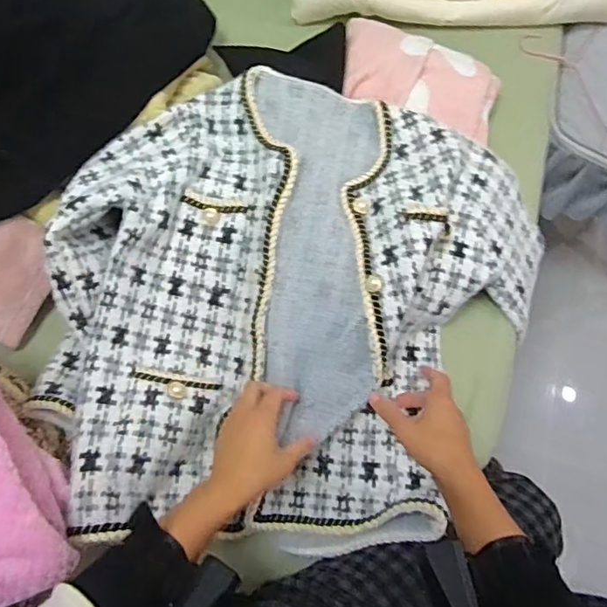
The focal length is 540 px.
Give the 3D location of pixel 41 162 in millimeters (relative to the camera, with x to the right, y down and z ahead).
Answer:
(-352, -190, 705)

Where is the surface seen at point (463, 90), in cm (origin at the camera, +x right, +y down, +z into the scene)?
(21.9, -29.3, 74.6)

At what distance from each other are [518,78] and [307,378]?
24.74 inches

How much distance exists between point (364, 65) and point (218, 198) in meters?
0.290

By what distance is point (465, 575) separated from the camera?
0.420 m

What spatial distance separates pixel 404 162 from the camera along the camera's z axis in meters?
0.681

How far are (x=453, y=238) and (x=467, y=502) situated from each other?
1.025 ft

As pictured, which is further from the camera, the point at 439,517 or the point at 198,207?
the point at 198,207

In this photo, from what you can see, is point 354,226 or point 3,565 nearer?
point 3,565

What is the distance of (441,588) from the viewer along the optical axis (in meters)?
0.413

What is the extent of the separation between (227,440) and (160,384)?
125 millimetres

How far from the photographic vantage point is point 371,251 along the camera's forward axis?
2.035 feet

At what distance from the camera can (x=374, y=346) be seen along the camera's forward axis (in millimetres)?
588

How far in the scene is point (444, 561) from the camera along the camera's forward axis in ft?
1.396

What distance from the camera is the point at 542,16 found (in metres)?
0.884

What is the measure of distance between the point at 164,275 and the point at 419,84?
43.1 centimetres

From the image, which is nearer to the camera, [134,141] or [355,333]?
[355,333]

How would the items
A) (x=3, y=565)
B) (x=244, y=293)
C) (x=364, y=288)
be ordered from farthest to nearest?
1. (x=244, y=293)
2. (x=364, y=288)
3. (x=3, y=565)

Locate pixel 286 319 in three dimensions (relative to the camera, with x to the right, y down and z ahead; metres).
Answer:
(-0.021, 0.018, 0.615)

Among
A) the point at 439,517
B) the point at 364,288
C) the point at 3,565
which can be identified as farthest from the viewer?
the point at 364,288

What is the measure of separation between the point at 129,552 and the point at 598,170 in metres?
0.861

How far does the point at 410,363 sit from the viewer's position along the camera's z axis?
0.664 meters

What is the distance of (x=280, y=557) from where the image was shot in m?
0.575
